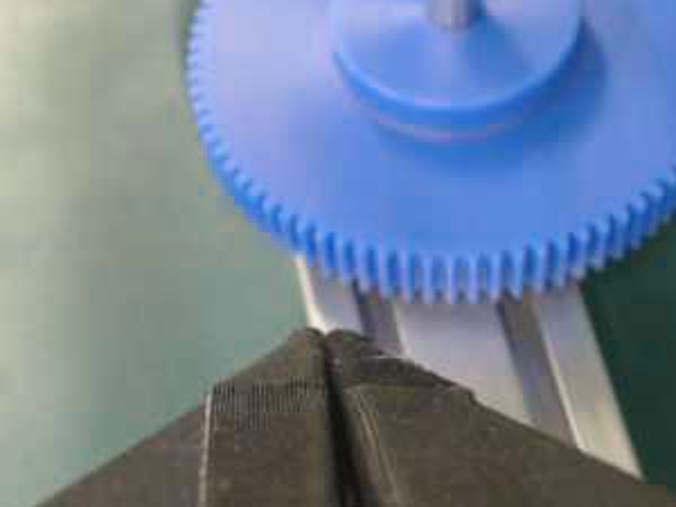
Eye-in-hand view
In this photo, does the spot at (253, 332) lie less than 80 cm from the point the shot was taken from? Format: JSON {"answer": true}
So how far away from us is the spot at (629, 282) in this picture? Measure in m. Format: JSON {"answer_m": 0.381}
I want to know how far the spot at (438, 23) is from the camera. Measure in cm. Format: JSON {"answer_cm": 33.5}
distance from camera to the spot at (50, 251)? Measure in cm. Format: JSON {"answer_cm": 40.0}
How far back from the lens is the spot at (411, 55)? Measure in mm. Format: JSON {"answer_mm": 332}
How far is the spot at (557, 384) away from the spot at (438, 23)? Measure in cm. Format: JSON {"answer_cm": 8.7}
